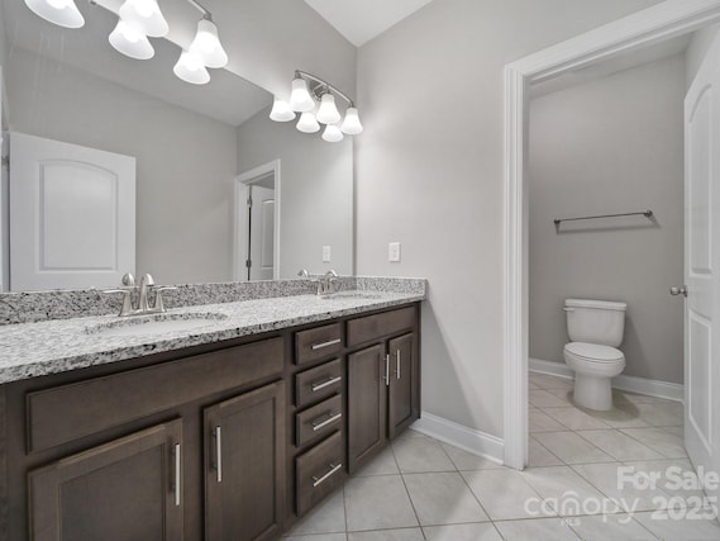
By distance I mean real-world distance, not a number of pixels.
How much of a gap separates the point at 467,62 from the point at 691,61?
1.64 metres

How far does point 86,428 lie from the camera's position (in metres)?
0.63

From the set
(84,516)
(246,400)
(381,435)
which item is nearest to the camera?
(84,516)

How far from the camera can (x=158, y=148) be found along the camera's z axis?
1256 millimetres

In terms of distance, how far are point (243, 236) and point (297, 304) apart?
0.45m

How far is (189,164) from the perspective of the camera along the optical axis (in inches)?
53.2

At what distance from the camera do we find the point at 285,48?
1757 mm

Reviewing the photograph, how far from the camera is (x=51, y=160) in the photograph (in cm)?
100

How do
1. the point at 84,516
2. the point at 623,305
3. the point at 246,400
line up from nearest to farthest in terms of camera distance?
the point at 84,516 → the point at 246,400 → the point at 623,305

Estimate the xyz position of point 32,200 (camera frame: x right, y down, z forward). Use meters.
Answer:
(-1.05, -0.22, 0.97)

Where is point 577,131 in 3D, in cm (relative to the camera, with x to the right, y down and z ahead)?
(185, -119, 287)

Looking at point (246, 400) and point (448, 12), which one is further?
point (448, 12)

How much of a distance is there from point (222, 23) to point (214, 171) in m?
0.69

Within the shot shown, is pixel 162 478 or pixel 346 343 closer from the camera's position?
pixel 162 478

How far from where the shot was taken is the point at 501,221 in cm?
165

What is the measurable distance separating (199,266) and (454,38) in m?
1.81

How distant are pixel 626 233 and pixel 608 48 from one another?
1.77 metres

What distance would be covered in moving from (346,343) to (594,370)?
1.81m

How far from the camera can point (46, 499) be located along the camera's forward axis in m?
0.58

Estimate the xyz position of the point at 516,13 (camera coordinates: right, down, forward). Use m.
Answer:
(0.76, -1.25, 1.62)

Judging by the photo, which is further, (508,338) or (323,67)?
(323,67)

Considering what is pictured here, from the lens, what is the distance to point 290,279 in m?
1.81

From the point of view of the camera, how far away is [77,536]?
62 centimetres
